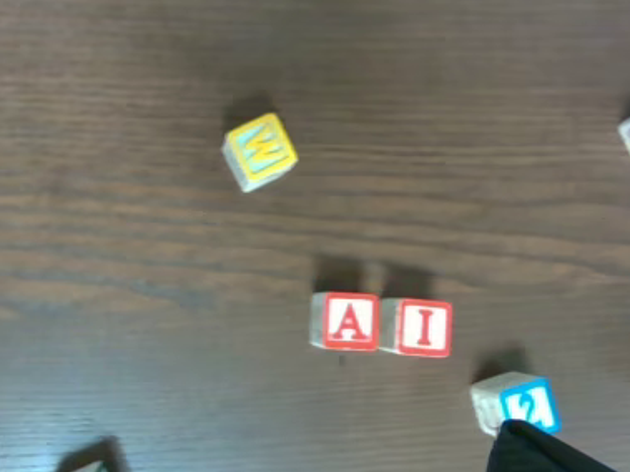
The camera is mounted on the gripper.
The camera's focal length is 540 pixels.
Please check if the fingers are aligned to the block at (260, 153) within 3cm.
Answer:
Yep
I'd like the distance from the camera to the block at (260, 153).
Answer:
29.1cm
